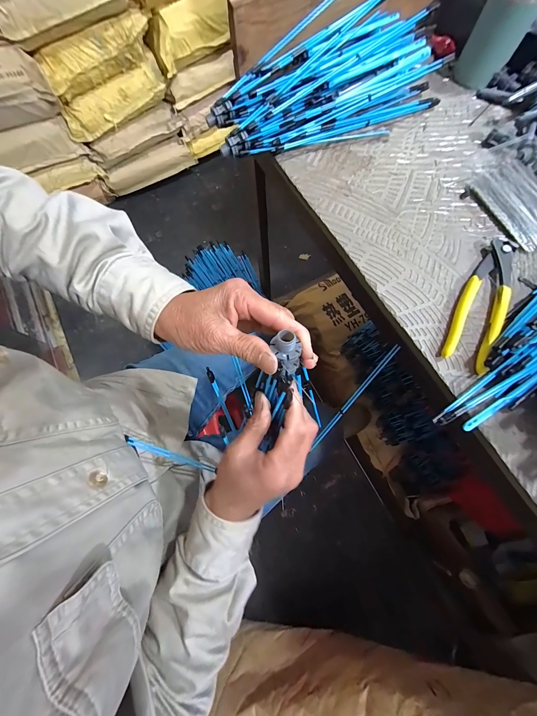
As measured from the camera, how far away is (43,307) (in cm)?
111.7

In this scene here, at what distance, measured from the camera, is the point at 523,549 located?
659 mm

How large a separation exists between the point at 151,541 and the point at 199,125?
152.2 cm

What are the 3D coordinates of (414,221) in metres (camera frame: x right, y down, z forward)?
(0.183, -0.171, 0.342)

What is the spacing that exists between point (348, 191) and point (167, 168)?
124.8 cm

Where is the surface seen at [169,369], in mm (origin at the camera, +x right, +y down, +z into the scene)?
(-175, 21, 481)

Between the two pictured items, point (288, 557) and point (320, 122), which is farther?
point (288, 557)

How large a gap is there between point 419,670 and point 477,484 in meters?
0.400

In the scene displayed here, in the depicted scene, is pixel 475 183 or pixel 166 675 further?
pixel 475 183

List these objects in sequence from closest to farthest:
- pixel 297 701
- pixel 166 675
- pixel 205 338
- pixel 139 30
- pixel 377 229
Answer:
pixel 205 338
pixel 166 675
pixel 377 229
pixel 297 701
pixel 139 30

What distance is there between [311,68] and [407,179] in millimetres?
194

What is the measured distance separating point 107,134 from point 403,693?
1.742 m

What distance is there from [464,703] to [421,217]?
648 millimetres

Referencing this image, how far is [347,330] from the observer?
34.89 inches

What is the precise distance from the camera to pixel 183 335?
214mm

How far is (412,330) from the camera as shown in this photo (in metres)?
0.300

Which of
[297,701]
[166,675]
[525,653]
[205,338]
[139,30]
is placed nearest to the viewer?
[205,338]

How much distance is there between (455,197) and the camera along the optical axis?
35.1 cm

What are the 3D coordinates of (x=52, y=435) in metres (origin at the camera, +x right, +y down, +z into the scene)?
(-0.151, 0.054, 0.191)

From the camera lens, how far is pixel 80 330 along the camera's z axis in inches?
44.98

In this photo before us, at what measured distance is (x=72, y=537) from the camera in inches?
6.65

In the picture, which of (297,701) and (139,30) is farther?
(139,30)

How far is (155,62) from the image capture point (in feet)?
3.201
